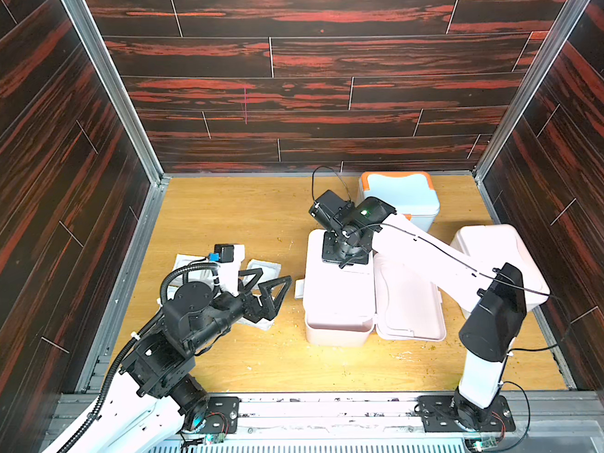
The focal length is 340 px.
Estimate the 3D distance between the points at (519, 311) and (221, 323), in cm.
46.5
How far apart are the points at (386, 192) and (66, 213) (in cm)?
82.2
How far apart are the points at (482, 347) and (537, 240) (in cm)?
63.0
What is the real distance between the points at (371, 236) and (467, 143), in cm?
79.7
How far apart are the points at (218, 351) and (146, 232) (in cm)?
47.8
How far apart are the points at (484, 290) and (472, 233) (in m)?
0.469
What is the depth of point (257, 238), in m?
1.060
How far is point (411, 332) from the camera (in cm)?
78.1
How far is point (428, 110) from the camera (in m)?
1.040
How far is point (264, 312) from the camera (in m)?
0.599
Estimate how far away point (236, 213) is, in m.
1.126
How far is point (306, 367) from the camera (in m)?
0.832
